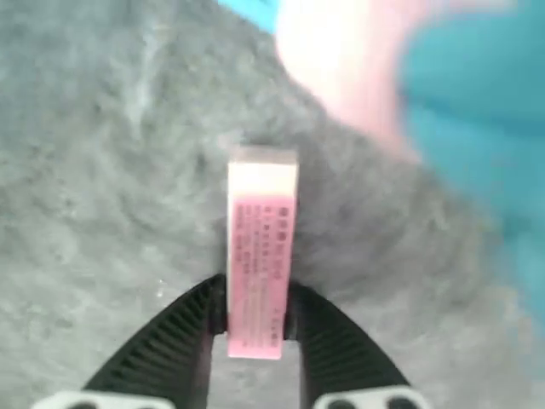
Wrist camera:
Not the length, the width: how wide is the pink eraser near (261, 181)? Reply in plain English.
The width of the pink eraser near (261, 181) is 1.5 centimeters.
